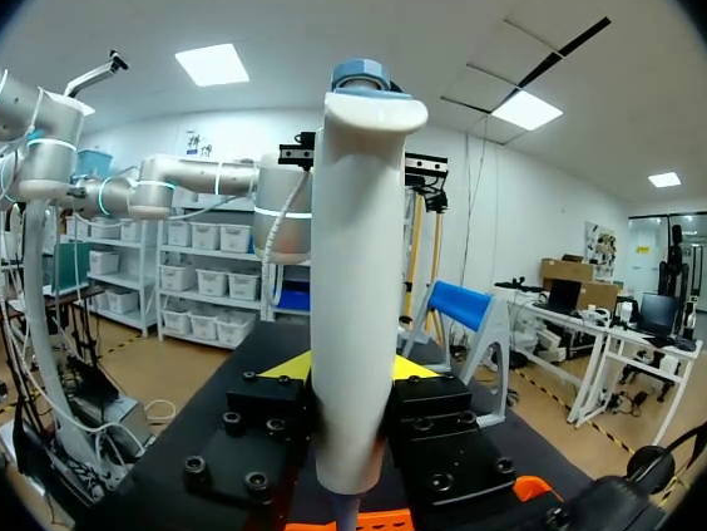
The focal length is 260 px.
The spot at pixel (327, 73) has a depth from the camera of 1.91m.
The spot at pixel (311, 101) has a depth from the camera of 2.43m.
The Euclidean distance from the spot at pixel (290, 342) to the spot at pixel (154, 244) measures 2.42m.
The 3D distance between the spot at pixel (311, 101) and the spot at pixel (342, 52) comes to 0.92m.
